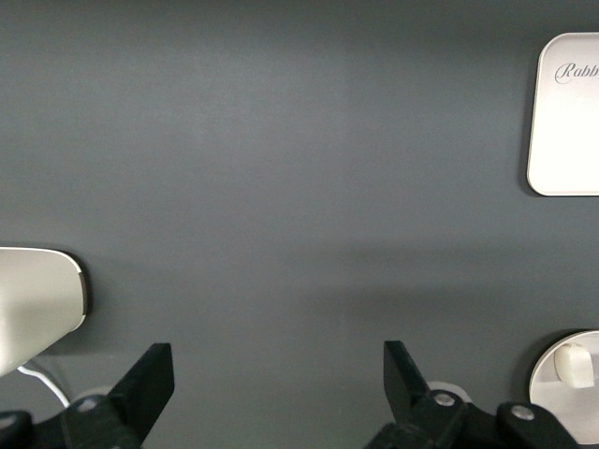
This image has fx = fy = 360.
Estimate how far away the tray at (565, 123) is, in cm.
50.1
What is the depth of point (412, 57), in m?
0.504
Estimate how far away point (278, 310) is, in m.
0.576
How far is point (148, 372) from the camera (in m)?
0.127
